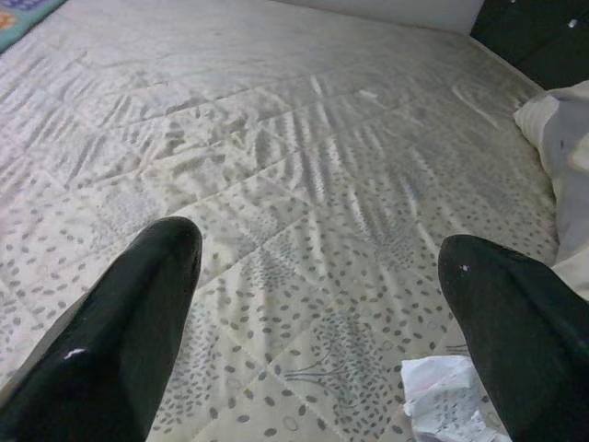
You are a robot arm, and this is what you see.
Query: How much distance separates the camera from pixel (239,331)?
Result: 32cm
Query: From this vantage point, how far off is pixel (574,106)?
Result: 64cm
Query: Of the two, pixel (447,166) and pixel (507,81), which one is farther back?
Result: Pixel (507,81)
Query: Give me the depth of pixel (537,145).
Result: 71cm
